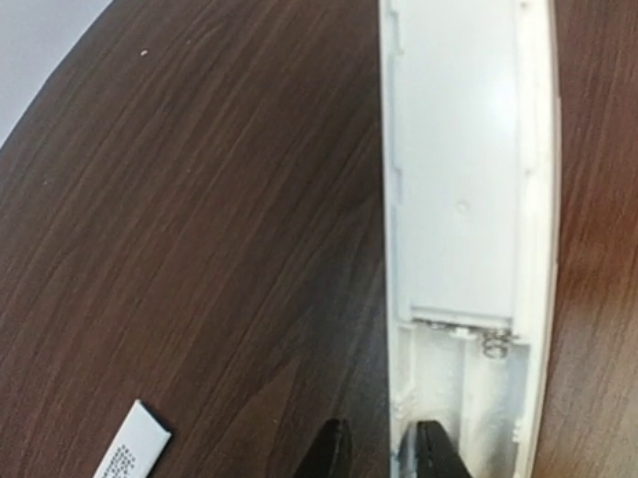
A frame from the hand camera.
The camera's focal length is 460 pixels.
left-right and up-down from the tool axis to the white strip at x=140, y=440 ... 11.8 centimeters left, 9.7 centimeters down
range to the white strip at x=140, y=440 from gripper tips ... 16.3 centimeters
